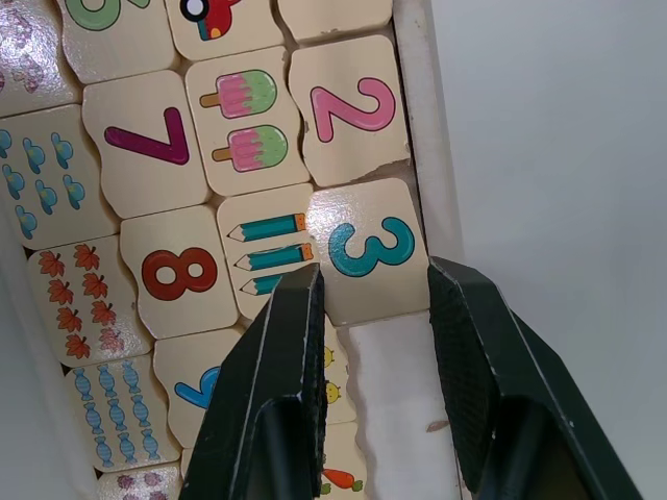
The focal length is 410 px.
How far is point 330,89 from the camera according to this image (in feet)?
0.348

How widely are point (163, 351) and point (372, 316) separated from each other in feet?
0.218

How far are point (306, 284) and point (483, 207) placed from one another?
0.059 m

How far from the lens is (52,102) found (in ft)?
0.349

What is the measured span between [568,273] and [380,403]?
0.068m

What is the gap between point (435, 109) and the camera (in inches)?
4.31

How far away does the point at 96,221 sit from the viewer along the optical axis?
11.3 centimetres

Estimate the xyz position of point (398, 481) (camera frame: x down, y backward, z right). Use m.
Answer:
(0.076, -0.133, 0.021)

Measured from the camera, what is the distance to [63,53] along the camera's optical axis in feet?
0.341

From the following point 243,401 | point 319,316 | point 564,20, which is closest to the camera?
point 243,401

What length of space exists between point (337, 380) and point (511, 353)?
0.068 m

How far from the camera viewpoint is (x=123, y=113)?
10.6 centimetres

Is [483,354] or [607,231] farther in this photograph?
[607,231]

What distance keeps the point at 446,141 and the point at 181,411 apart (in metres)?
0.111

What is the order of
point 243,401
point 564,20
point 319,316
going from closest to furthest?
point 243,401 → point 319,316 → point 564,20

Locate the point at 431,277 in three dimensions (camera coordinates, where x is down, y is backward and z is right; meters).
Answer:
(0.007, -0.093, 0.022)

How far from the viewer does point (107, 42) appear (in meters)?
0.103

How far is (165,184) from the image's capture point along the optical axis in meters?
0.110

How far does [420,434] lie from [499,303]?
74 millimetres

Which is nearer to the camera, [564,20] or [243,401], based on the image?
[243,401]

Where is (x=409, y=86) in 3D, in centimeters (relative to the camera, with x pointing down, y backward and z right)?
(-4.2, -10.8, 2.0)

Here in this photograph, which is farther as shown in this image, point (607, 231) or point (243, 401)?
point (607, 231)

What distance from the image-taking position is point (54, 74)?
105mm
